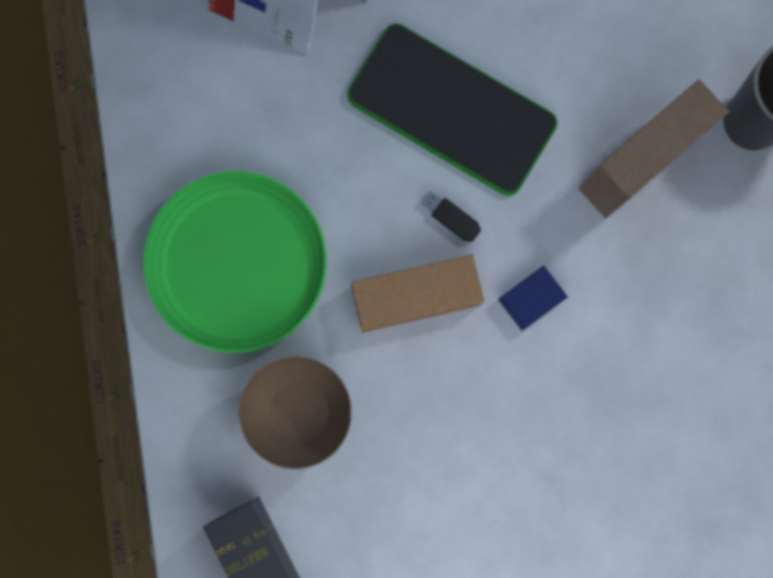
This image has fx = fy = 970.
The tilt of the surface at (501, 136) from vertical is 90°.
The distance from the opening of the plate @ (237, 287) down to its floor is 1.5 cm.
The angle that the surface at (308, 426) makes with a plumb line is 90°.
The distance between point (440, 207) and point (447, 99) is 8.9 cm.
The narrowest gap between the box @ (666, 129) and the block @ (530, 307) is 6.5 cm.
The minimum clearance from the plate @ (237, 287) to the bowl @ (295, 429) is 1.8 cm.
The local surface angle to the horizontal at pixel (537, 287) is 0°.
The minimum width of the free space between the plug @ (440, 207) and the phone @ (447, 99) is 2.6 cm.
